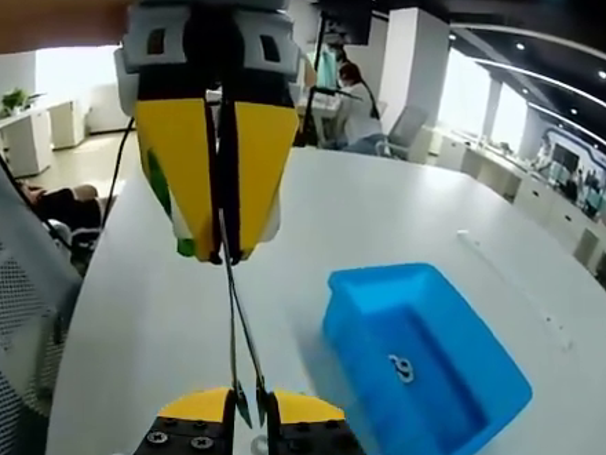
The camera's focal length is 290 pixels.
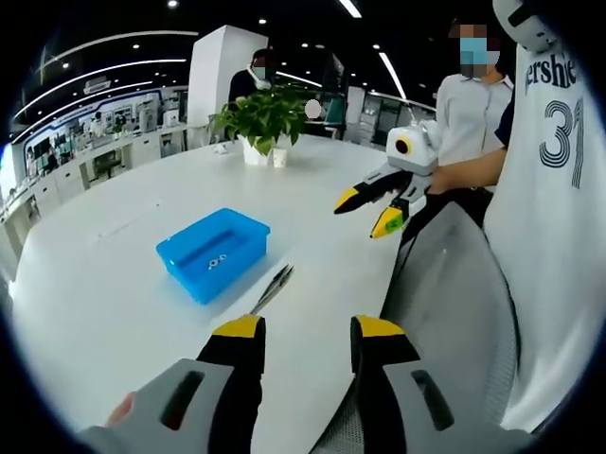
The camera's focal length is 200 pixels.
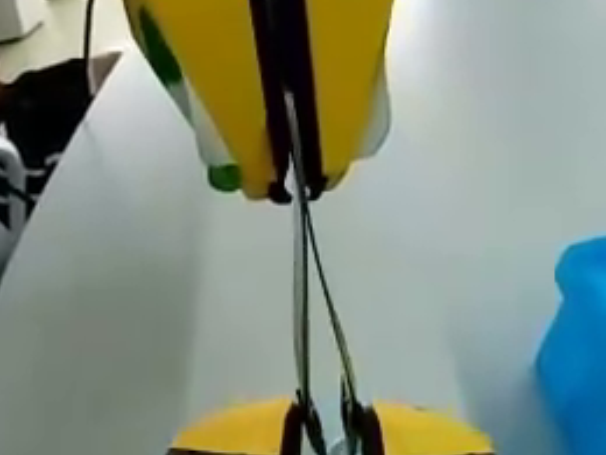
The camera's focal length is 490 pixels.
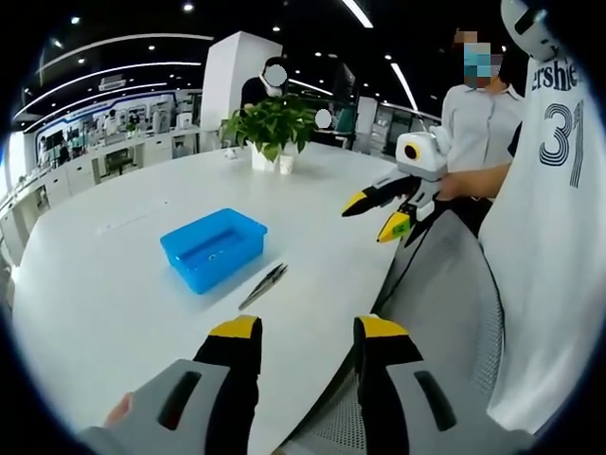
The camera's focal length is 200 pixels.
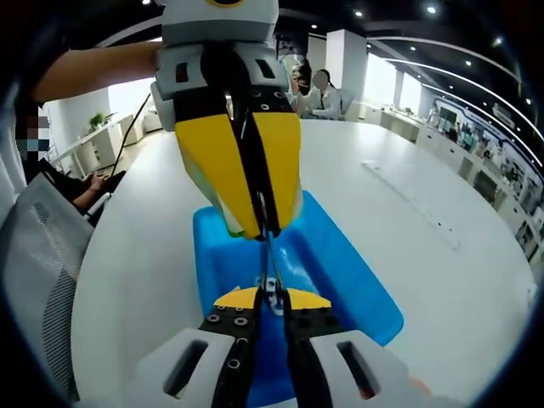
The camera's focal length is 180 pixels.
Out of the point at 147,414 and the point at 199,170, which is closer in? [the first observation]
The point at 199,170.
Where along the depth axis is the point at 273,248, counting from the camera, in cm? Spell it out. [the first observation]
Thirty-four centimetres.
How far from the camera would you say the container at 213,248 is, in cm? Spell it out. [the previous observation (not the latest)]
Thirty-six centimetres.
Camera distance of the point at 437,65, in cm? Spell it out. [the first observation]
Three hundred fifty-four centimetres.
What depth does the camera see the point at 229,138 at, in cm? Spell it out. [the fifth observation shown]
Six centimetres.
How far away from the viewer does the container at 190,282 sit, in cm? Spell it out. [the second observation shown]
Twenty-two centimetres.
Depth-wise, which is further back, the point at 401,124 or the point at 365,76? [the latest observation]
The point at 365,76.
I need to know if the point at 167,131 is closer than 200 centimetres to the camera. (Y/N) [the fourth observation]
N.
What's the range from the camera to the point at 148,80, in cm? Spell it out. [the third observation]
Thirty-five centimetres.
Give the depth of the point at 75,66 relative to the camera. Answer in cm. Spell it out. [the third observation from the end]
Eighty-nine centimetres.
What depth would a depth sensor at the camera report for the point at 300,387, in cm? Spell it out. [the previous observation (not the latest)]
Eighteen centimetres.
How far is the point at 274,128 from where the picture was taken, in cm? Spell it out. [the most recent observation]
Seven centimetres.
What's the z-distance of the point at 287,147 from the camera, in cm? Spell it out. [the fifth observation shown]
Seven centimetres.
